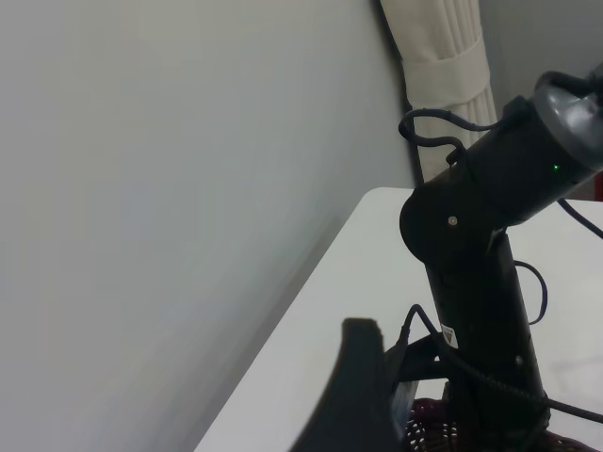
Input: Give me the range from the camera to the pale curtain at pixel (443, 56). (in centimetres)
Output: 130.8 centimeters
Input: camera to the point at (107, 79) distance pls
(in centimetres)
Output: 70.7 centimeters
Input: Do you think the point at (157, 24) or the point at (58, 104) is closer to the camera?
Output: The point at (58, 104)
